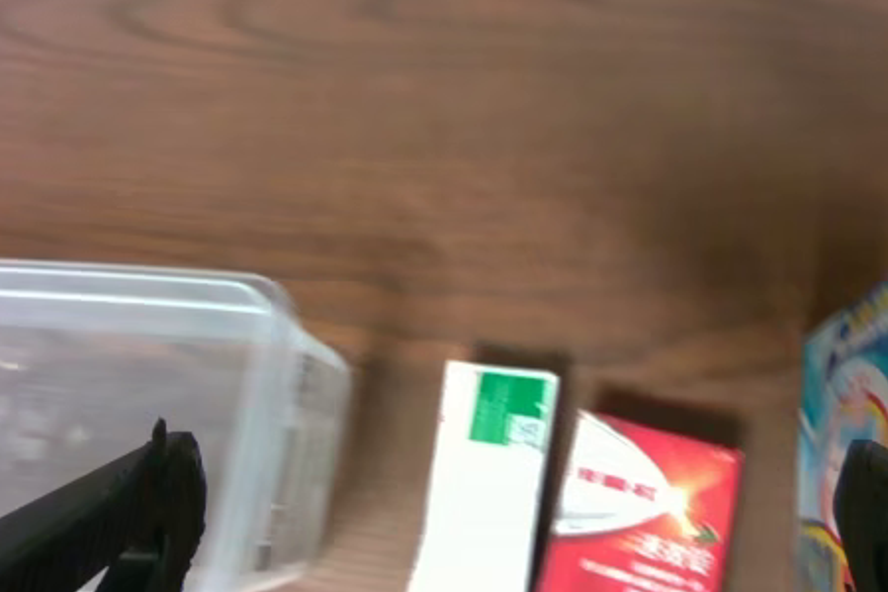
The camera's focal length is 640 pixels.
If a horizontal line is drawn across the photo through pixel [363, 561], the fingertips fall above it.
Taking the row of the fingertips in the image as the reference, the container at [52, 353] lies above it.
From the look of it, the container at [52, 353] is 14.5 inches from the camera.
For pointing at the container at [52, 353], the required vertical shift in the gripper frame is down.
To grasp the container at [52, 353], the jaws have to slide left.
